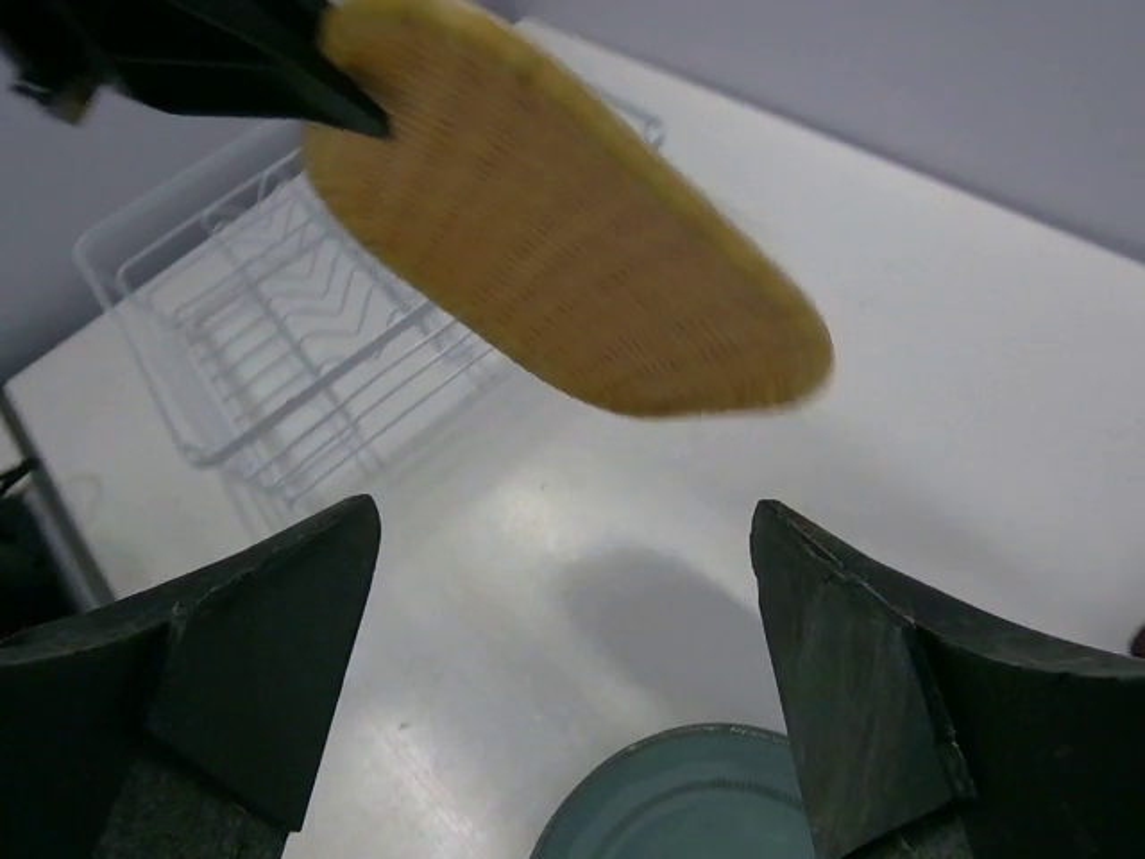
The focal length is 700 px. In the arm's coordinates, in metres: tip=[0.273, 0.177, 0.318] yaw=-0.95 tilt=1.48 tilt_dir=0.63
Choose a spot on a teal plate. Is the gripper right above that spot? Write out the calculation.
Teal plate: pixel (709, 791)
Where the gripper would land: (679, 755)
Gap right in the image ≈ 0.014 m
Gap up in the image ≈ -0.018 m
Image right, in the arm's axes = (cos(yaw), sin(yaw)) = (cos(-0.95), sin(-0.95)) = (0.582, -0.813)
Image up, in the arm's axes = (-sin(yaw), cos(yaw)) = (0.813, 0.582)
Move = gap right × image right + gap up × image up = 0.014 × (0.582, -0.813) + (-0.018) × (0.813, 0.582) = (-0.006, -0.022) m
New position = tip + move = (0.273, 0.177) + (-0.006, -0.022) = (0.267, 0.155) m
Length of the move = √((-0.006)² + (-0.022)²) = 0.023 m
Lined up (within 0.02 m)? 0.023 ≥ 0.02, so no
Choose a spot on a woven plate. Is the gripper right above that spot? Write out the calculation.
Woven plate: pixel (510, 197)
Where the gripper would land: (679, 755)
Gap right in the image ≈ -0.023 m
Gap up in the image ≈ 0.123 m
Image right, in the arm's axes = (cos(yaw), sin(yaw)) = (cos(-0.95), sin(-0.95)) = (0.582, -0.813)
Image up, in the arm's axes = (-sin(yaw), cos(yaw)) = (0.813, 0.582)
Move = gap right × image right + gap up × image up = -0.023 × (0.582, -0.813) + 0.123 × (0.813, 0.582) = (0.087, 0.090) m
New position = tip + move = (0.273, 0.177) + (0.087, 0.090) = (0.360, 0.267) m
Length of the move = √(0.087² + 0.090²) = 0.125 m
Lined up (within 0.02 m)? 0.125 ≥ 0.02, so no
